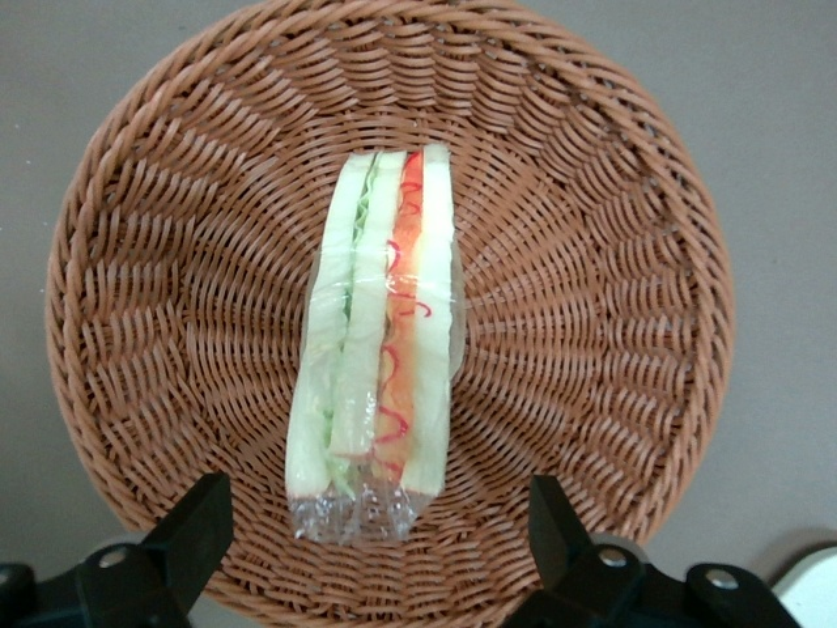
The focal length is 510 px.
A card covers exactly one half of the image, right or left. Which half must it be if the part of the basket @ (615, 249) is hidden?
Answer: Right
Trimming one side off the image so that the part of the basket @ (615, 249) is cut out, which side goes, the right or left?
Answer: Right
